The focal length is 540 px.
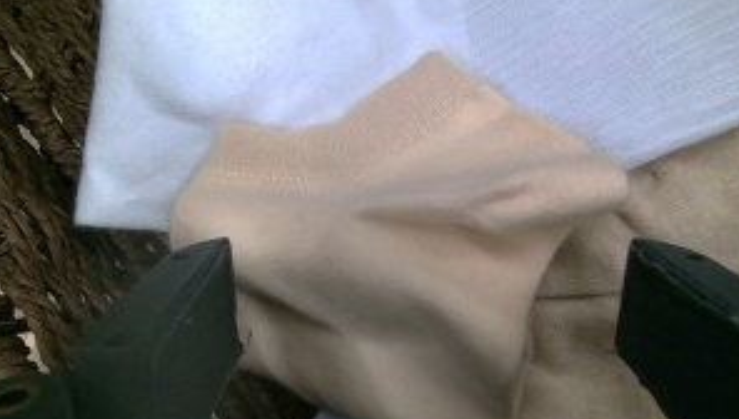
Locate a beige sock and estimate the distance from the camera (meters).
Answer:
[400, 275], 0.108 meters

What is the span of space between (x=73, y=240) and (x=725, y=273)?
0.460 feet

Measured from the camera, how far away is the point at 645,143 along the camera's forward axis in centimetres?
11.3

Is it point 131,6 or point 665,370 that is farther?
point 131,6

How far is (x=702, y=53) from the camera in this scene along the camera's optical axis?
0.363ft

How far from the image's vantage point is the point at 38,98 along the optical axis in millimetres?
172

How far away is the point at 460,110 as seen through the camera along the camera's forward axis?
0.416ft

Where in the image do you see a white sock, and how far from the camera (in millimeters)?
[625,38], 117 millimeters

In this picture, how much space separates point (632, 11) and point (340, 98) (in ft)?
0.23

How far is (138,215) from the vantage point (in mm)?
138

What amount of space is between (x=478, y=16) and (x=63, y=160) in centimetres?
12.7

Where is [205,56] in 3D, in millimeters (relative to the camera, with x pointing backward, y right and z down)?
(-140, -41, -39)

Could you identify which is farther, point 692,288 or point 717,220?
point 717,220

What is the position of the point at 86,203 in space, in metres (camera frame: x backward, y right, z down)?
(-0.136, -0.070, -0.001)

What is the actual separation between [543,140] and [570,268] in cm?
3.0

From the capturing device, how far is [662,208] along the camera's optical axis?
11.5 cm

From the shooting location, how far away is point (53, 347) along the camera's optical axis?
110mm

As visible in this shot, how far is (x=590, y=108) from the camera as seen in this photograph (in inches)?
4.72

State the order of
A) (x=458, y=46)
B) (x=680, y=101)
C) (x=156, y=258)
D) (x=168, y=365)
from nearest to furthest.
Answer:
(x=168, y=365) < (x=680, y=101) < (x=458, y=46) < (x=156, y=258)
